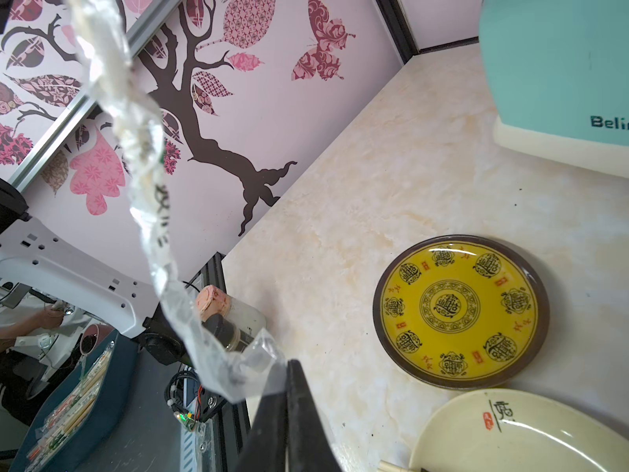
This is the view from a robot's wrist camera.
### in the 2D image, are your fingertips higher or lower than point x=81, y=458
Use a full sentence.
In the 2D image, the fingertips appear higher than point x=81, y=458.

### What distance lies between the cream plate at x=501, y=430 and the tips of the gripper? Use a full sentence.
The cream plate at x=501, y=430 is located 0.210 metres from the end effector's fingertips.

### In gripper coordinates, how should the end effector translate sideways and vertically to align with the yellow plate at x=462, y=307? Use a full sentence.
It's 0.173 metres right and 0.096 metres down in the gripper's frame.

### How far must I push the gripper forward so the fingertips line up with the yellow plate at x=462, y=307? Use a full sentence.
In the pointing direction, the distance still to close between the jaws and the yellow plate at x=462, y=307 is 0.141 metres.

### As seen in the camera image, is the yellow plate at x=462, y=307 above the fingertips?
Yes.

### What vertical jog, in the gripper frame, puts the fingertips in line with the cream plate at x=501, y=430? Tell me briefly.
It's 0.126 metres down.

